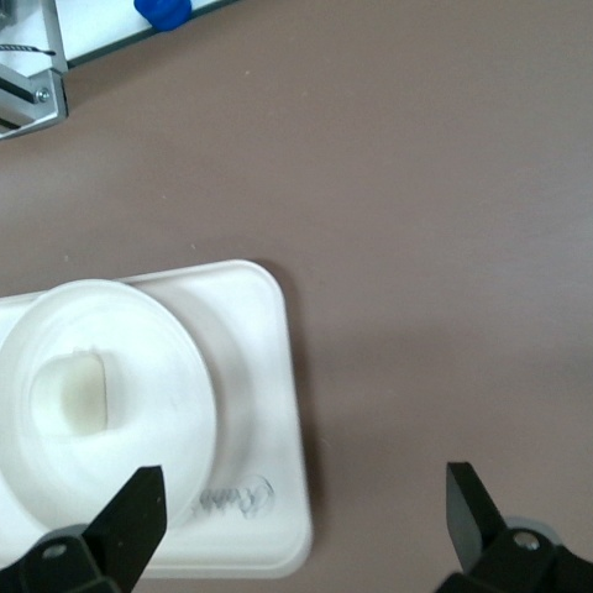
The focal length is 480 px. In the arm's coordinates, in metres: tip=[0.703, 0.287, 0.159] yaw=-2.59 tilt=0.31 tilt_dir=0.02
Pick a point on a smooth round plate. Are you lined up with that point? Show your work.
Smooth round plate: at (64, 478)
Spot straight below the gripper: (383, 396)
Offset right in the image ≈ -0.255 m
Offset up in the image ≈ -0.072 m
Image right, in the arm's axes = (cos(yaw), sin(yaw)) = (cos(-2.59), sin(-2.59)) = (-0.852, -0.524)
Image up, in the arm's axes = (-sin(yaw), cos(yaw)) = (0.524, -0.852)
Move = offset right · image right + offset up · image up = -0.255 · (-0.852, -0.524) + (-0.072) · (0.524, -0.852) = (0.180, 0.195) m
New position = tip + move = (0.703, 0.287) + (0.180, 0.195) = (0.883, 0.482) m
Length of the move = √(0.180² + 0.195²) = 0.265 m
Lined up (within 0.02 m)? 0.265 ≥ 0.02, so no
